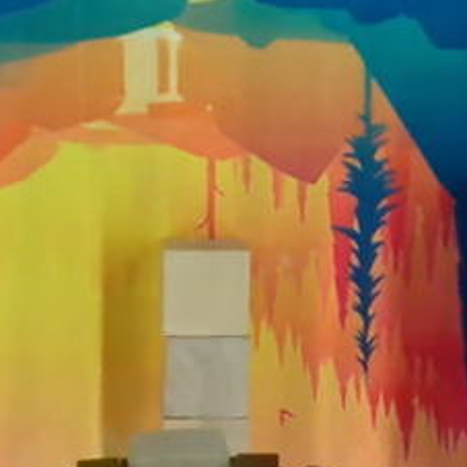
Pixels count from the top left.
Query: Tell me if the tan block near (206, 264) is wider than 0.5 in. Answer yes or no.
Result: Yes.
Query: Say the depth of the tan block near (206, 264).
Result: The depth of the tan block near (206, 264) is 31.2 cm.
